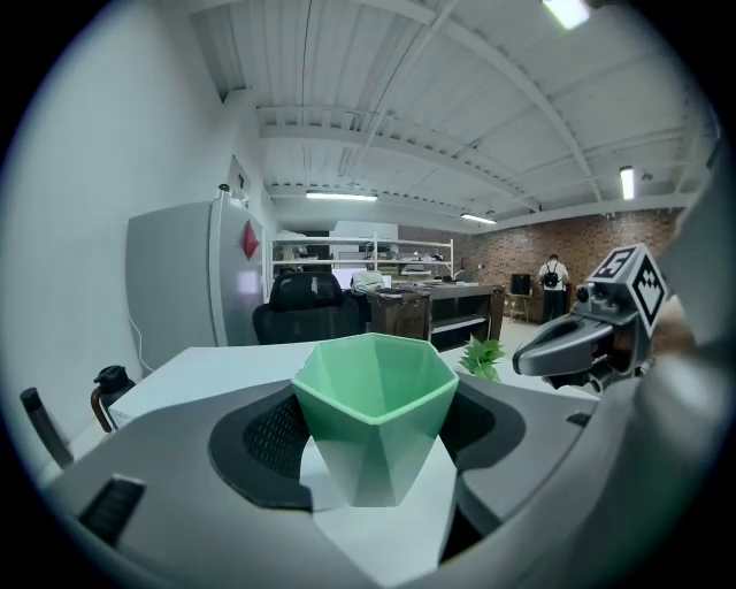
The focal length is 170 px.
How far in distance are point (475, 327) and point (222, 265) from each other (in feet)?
6.405

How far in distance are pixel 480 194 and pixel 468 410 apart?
438.7 cm

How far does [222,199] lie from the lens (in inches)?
18.84

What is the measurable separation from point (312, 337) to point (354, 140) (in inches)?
83.62

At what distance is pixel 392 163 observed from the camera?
2.339 m

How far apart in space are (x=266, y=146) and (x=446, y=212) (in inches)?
155.18

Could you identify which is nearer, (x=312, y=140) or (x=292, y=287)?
(x=292, y=287)

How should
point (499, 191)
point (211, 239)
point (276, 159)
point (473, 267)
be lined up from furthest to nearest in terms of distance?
point (473, 267) > point (499, 191) > point (276, 159) > point (211, 239)

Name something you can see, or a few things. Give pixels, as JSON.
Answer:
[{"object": "green cup", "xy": [375, 410]}]

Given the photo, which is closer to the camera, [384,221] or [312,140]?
[312,140]

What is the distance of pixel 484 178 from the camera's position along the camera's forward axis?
7.351 feet

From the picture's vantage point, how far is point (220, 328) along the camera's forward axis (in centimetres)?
51.5

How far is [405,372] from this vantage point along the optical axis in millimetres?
87

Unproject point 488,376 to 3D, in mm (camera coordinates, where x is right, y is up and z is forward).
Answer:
(422, -303, 509)

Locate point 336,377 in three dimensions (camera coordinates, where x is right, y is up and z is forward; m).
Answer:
(-0.018, -0.047, 0.088)

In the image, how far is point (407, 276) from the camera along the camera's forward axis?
11.811ft

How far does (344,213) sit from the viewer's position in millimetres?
3671

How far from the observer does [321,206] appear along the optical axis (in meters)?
3.494
